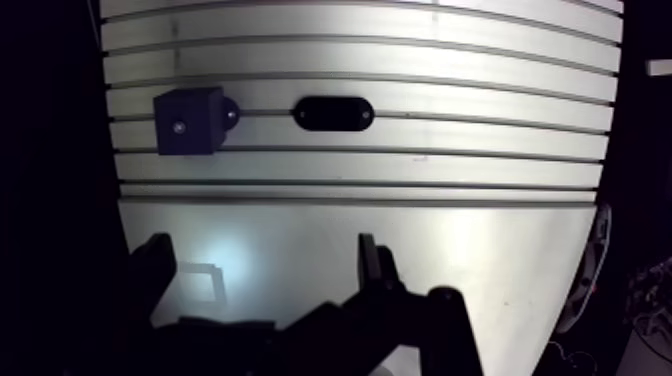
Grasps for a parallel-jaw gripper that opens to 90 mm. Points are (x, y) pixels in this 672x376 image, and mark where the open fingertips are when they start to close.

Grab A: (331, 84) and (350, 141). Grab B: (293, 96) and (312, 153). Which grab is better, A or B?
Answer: A

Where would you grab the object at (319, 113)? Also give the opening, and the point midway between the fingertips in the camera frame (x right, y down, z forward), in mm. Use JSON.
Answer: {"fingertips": [[330, 89], [334, 136]], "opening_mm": 64, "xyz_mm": [1, -112, 497]}

